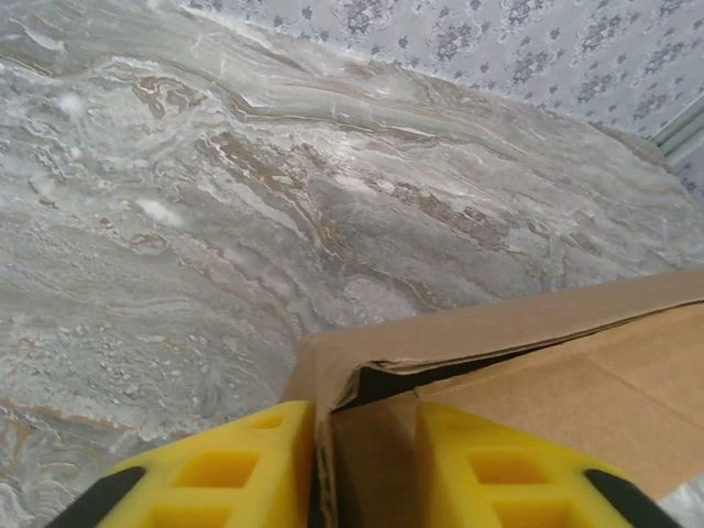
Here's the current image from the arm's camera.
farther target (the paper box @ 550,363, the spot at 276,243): the spot at 276,243
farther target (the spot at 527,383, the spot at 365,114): the spot at 365,114
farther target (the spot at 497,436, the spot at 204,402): the spot at 204,402
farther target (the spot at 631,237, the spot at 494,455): the spot at 631,237
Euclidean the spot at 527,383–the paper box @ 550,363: 1.1 centimeters
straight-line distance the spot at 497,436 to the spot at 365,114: 39.8 centimeters
